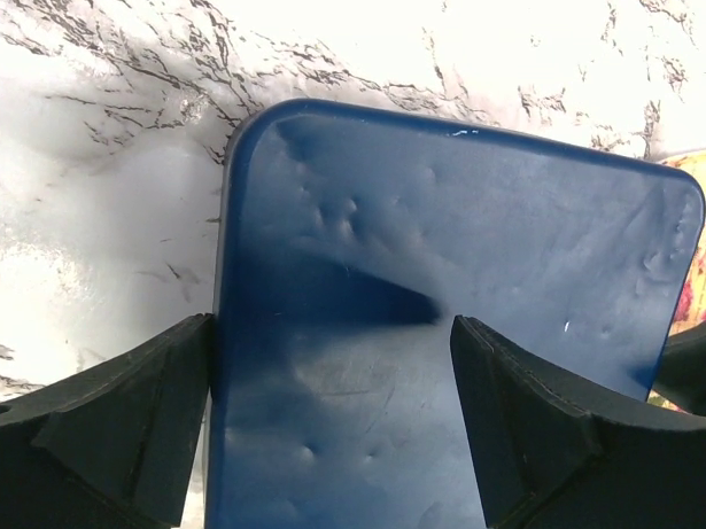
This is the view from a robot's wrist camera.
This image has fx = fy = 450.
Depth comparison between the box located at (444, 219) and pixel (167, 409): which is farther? box located at (444, 219)
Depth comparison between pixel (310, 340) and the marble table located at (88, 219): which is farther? marble table located at (88, 219)
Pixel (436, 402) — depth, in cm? 16.1
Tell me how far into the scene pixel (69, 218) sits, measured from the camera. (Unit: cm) 16.1
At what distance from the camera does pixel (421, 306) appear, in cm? 15.0
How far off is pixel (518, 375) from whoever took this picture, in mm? 93
